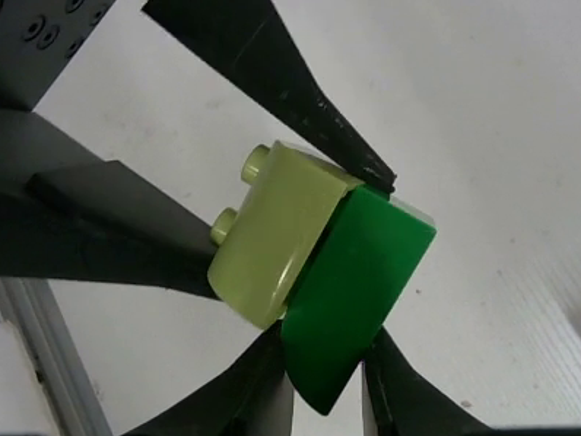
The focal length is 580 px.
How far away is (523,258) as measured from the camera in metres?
0.324

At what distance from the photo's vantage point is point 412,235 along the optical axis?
0.117m

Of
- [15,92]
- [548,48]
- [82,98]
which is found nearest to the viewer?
[15,92]

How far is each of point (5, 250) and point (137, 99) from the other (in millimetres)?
334

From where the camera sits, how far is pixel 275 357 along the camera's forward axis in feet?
0.391

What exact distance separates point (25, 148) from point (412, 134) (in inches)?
10.78

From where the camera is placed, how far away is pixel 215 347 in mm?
367

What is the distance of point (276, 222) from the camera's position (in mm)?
112

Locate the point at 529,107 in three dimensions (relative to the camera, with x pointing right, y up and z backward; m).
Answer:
(0.144, 0.067, -0.341)

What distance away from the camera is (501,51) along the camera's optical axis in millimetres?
352

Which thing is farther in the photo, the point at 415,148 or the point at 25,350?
the point at 25,350

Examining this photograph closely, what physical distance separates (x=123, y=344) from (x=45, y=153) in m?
0.286

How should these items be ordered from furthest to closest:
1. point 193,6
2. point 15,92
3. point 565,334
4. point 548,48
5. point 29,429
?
point 29,429
point 548,48
point 565,334
point 15,92
point 193,6

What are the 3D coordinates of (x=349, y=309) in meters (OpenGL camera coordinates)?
(0.012, -0.019, -0.119)

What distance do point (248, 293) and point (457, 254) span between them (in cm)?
24.6

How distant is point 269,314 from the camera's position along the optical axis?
0.368 ft

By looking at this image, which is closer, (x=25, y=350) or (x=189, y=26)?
(x=189, y=26)

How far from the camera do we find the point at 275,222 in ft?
0.369

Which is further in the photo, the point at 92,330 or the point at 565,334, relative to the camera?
the point at 92,330

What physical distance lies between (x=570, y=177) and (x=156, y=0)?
29.9 cm

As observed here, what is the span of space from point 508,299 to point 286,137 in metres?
0.172

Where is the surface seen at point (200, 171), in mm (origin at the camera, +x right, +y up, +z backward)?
(-59, 30, -394)

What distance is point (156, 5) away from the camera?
0.091m
